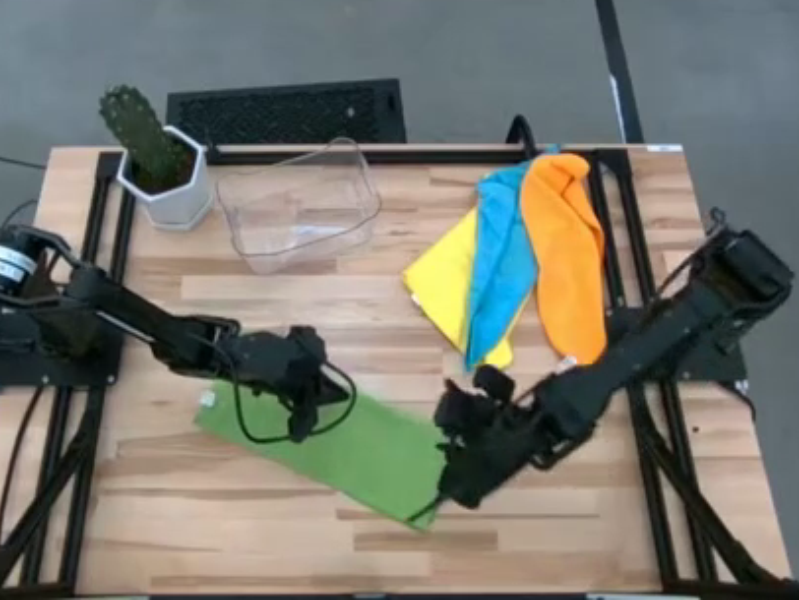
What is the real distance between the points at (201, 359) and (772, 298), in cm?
66.9
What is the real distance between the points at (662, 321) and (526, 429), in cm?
18.8
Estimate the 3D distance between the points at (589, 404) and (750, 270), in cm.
21.9
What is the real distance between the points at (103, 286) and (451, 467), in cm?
48.0
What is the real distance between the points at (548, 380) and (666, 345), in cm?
12.9
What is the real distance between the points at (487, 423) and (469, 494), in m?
0.092
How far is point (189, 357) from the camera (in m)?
0.812
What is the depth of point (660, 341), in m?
0.651
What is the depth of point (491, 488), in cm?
69.1
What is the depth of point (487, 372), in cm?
86.3
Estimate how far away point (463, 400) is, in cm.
80.3
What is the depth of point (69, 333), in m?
0.881
